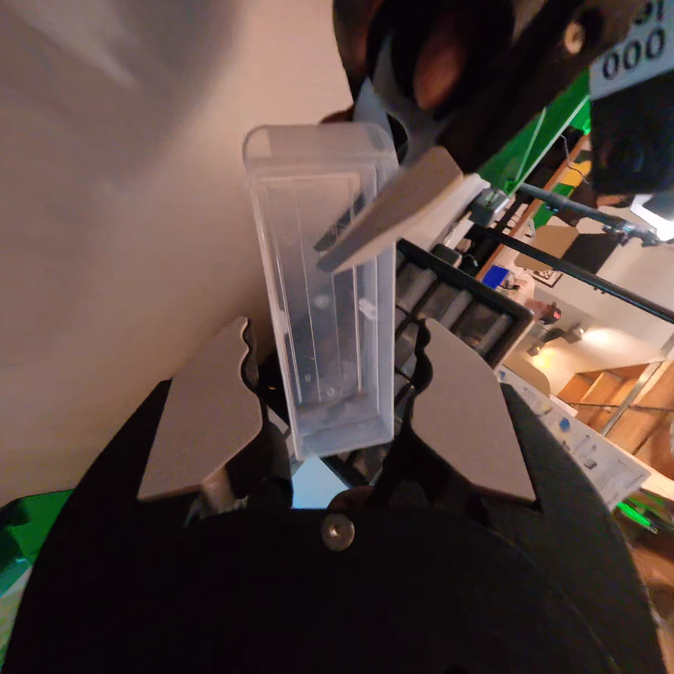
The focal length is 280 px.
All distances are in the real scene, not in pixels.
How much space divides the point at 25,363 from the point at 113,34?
0.550ft

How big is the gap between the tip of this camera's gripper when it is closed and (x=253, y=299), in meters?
0.156

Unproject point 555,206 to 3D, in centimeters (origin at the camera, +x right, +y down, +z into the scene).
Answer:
(60.0, -35.9, 77.5)

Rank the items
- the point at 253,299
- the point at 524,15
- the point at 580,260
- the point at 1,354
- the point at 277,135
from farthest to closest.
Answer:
the point at 580,260 → the point at 253,299 → the point at 1,354 → the point at 277,135 → the point at 524,15

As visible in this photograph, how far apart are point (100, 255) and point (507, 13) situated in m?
0.197

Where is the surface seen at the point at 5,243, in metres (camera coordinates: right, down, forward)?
(-0.147, -0.042, 0.125)

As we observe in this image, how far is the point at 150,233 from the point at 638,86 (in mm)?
244

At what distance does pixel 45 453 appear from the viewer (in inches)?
8.00

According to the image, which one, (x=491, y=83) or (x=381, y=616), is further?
(x=491, y=83)

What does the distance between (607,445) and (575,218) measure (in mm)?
2364

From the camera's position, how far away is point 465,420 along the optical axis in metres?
0.076

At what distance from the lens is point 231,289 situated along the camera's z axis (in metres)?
0.245

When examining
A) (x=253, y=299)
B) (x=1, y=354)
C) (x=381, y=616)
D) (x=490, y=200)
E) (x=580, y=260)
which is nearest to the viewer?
(x=381, y=616)

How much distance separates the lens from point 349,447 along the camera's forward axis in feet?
0.511

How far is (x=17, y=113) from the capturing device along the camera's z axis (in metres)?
0.108

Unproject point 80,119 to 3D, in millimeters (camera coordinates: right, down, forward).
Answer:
(-109, -93, 121)

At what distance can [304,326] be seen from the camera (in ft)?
0.447

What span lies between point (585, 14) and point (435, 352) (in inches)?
3.68

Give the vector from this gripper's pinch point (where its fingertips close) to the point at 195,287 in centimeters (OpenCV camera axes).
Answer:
(-10.7, -3.0, 7.1)

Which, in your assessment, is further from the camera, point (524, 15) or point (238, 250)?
point (238, 250)

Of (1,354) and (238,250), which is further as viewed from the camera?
(238,250)

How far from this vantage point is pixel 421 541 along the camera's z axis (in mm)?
49

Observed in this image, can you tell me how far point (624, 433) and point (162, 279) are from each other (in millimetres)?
5516

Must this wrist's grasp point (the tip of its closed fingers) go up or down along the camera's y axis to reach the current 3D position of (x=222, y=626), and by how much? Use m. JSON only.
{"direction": "down", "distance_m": 0.049}

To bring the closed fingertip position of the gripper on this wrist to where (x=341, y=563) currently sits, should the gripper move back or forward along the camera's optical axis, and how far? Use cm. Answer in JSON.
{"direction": "back", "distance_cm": 9.9}

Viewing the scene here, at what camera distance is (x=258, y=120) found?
0.176 m

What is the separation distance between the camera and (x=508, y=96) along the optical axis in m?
0.078
